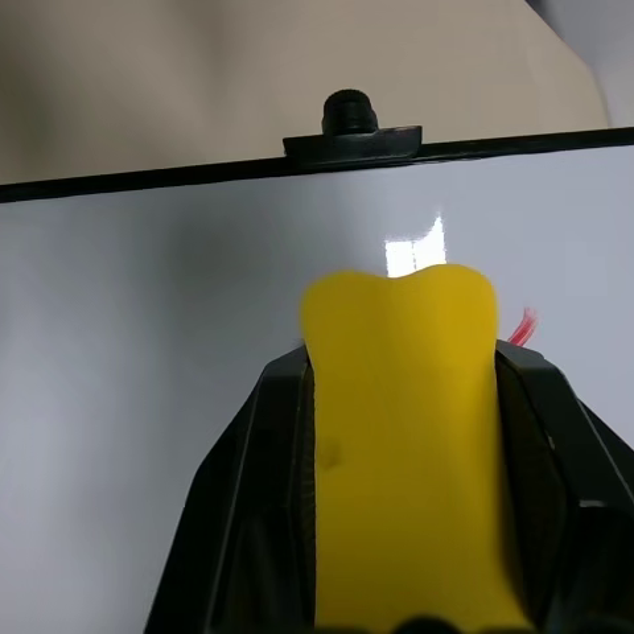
The real width of the small black knob at (349, 115) is roughly 11 mm.
